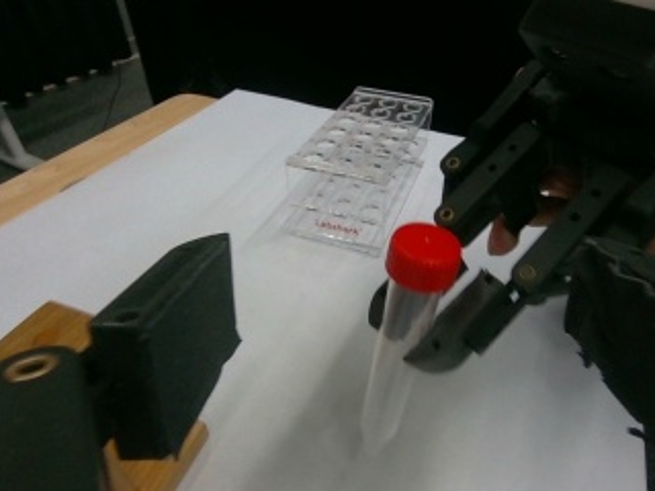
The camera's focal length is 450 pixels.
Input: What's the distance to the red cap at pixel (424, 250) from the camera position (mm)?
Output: around 124 millimeters
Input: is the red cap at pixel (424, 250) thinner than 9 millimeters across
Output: no
